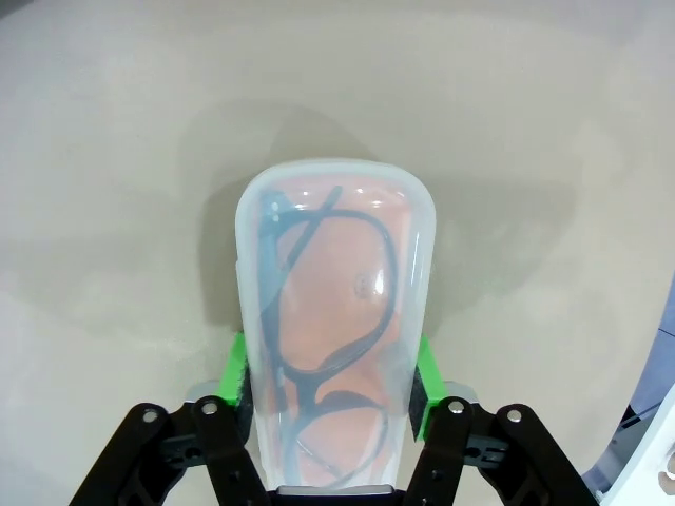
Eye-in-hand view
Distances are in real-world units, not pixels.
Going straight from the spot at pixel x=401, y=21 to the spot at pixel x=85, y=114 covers 11.8 centimetres.
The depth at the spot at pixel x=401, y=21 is 11.4 centimetres.
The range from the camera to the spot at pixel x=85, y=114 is 11.1 centimetres.
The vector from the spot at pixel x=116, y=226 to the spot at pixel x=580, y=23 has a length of 20.8 centimetres.
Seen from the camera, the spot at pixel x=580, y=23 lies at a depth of 11.7 centimetres.
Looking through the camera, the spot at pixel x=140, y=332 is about 14.5 centimetres away.
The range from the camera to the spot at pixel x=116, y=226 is 12.8 centimetres.
